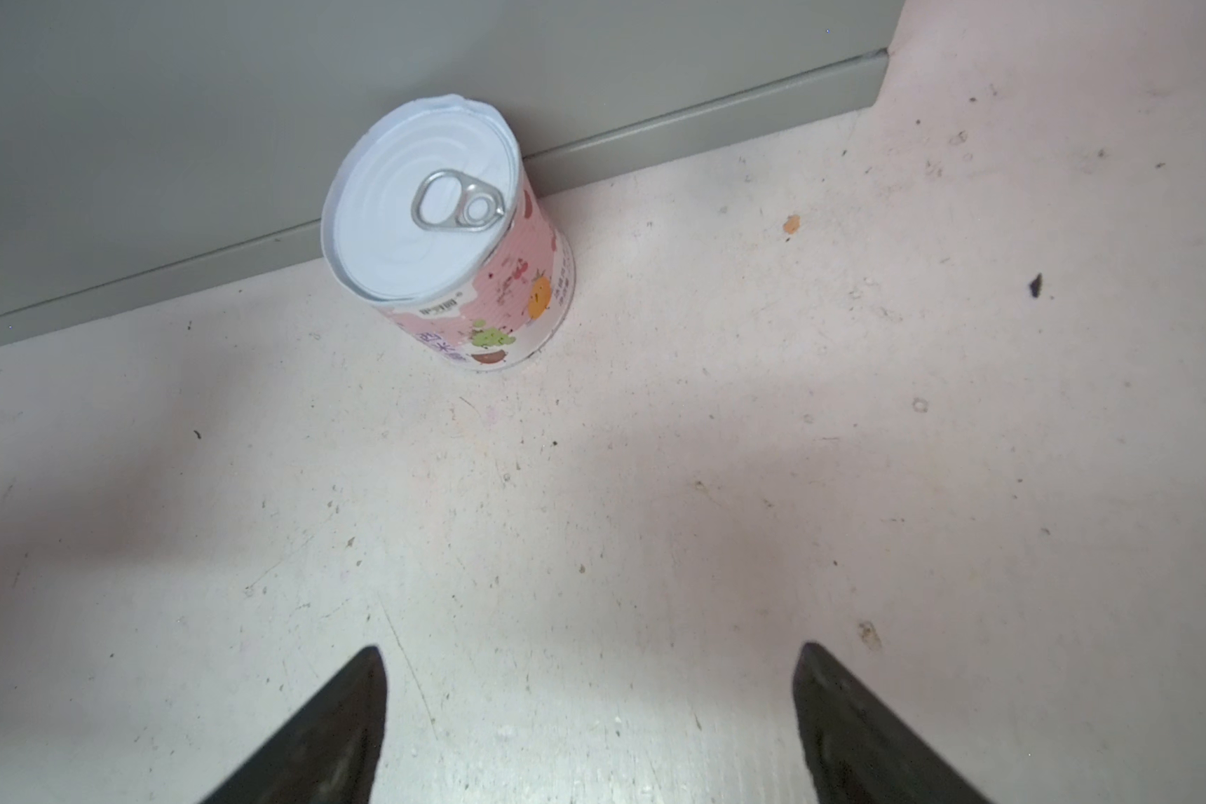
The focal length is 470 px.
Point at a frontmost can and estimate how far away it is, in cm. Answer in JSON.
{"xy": [438, 235], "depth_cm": 15.3}
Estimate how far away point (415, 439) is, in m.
0.21
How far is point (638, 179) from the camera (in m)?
0.21
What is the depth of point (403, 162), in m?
0.16
